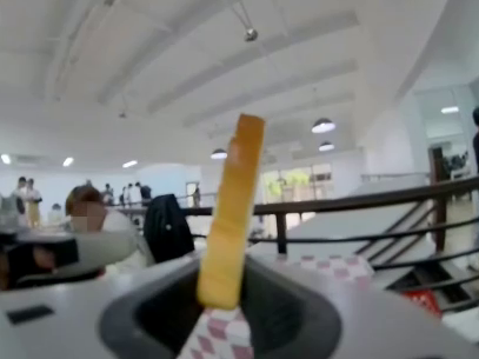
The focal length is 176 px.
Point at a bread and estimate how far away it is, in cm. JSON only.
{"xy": [234, 196], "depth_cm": 10.0}
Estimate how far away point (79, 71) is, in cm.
245.4
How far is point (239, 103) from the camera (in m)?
4.427
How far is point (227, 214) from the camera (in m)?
0.098
